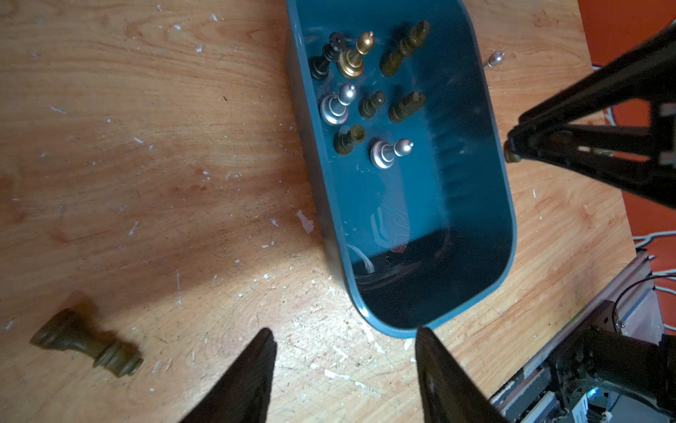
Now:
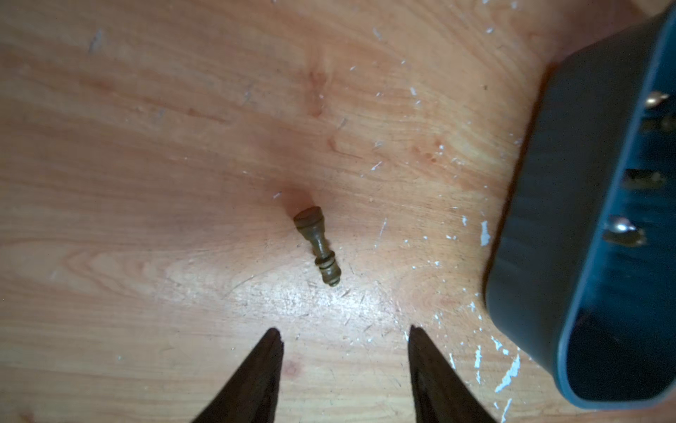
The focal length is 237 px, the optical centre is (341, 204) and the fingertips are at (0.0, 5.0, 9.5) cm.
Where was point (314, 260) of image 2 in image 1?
[95, 362]
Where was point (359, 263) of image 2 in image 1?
[168, 329]
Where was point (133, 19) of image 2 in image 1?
out of view
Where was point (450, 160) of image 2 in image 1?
[224, 179]
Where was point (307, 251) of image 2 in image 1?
[87, 356]
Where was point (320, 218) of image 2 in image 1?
[57, 324]
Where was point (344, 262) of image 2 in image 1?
[147, 339]
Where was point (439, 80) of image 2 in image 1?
[166, 115]
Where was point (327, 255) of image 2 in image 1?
[101, 351]
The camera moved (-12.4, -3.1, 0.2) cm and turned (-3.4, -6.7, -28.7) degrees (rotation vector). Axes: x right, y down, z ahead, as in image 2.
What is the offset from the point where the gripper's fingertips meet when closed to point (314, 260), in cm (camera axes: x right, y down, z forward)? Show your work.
In image 1: (95, 362)
Lens distortion: small
Without the rotation = (95, 362) rotated by (3.4, 6.7, 28.7) degrees = (115, 215)
Shift in x = 115 − 314 = -199 px
Pixels from centre = 115 − 341 = -226 px
Depth = (focal length × move right − pixels from centre × move ahead) / shift = (237 × (-12.4) − (-226) × 0.2) / (-199) = (-2938.8 − (-45.2)) / (-199) = -2893.6 / (-199) = 14.5 cm
Right of the camera ≈ -1.6 cm
Down from the camera ≈ 3.2 cm
Offset = (right, down, depth) − fingertips = (-1.6, 3.2, 14.5) − (0.0, 5.0, 9.5) = (-1.6, -1.8, 5.0) cm
If I closed now, would that point be between the fingertips? no
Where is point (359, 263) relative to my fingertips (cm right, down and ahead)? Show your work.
In image 1: (168, 329)
Lens distortion: small
Without the rotation = (168, 329) rotated by (3.4, 6.7, 28.7) degrees = (178, 221)
Shift in x = 178 − 359 = -181 px
Pixels from centre = 178 − 341 = -163 px
Depth = (focal length × move right − pixels from centre × move ahead) / shift = (237 × (-12.4) − (-163) × 0.2) / (-181) = (-2938.8 − (-32.6)) / (-181) = -2906.2 / (-181) = 16.1 cm
Right of the camera ≈ 1.2 cm
Down from the camera ≈ 3.8 cm
Offset = (right, down, depth) − fingertips = (1.2, 3.8, 16.1) − (0.0, 5.0, 9.5) = (1.2, -1.2, 6.6) cm
If I closed now, would that point be between the fingertips? no
